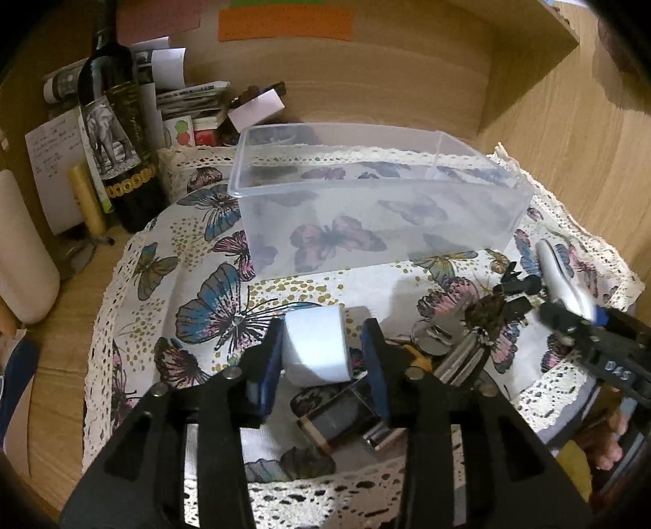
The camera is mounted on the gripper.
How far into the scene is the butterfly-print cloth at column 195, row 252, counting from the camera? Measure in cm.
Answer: Somewhere near 19.0 centimeters.
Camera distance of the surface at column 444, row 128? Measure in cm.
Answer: 41.6 centimeters from the camera.
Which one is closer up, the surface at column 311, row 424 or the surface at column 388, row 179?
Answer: The surface at column 311, row 424 sits closer.
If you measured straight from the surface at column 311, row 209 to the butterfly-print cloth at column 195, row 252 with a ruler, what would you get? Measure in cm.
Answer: Roughly 11.6 centimeters.
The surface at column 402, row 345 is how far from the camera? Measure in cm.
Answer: Roughly 14.2 centimeters.
